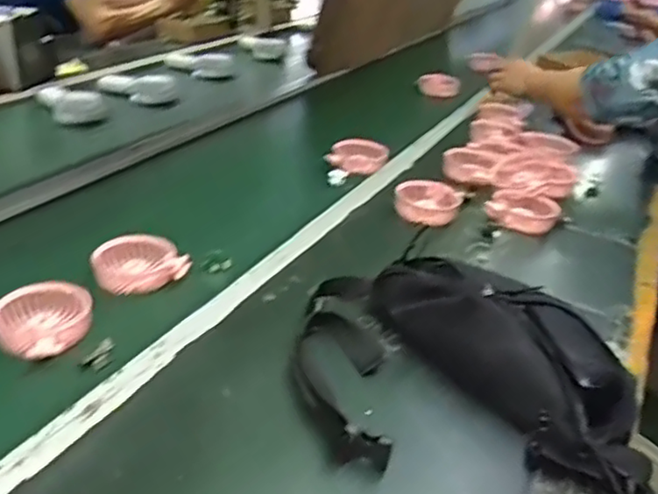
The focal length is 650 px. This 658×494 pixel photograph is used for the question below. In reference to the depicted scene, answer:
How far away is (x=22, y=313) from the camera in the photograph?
2.116 ft

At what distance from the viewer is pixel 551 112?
1.300 metres

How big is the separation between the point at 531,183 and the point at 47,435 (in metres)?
0.758

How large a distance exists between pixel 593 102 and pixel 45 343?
1.016 metres

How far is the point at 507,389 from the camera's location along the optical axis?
0.578 meters

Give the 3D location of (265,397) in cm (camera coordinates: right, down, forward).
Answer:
(-5.5, 13.2, 57.1)

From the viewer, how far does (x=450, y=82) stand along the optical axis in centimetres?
158.2

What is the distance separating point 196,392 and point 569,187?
784mm

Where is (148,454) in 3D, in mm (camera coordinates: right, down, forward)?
(-143, 165, 517)

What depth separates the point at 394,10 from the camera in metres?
1.714

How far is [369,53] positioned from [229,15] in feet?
1.499

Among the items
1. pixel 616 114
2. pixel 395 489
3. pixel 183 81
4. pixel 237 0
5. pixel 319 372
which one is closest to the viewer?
pixel 395 489

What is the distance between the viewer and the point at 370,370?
630mm

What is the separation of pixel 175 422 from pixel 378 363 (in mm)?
201

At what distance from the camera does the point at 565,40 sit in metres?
2.559

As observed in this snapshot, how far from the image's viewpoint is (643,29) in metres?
2.511

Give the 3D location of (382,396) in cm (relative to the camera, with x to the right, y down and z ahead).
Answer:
(4.9, 13.6, 59.4)

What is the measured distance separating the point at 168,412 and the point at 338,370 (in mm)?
163

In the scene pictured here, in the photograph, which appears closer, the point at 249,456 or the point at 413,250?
the point at 249,456

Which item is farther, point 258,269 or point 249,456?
point 258,269

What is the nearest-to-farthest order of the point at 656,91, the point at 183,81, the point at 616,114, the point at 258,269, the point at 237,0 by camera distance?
the point at 258,269 < the point at 656,91 < the point at 616,114 < the point at 183,81 < the point at 237,0

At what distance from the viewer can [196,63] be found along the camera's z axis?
4.967 feet

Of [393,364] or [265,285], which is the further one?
[265,285]
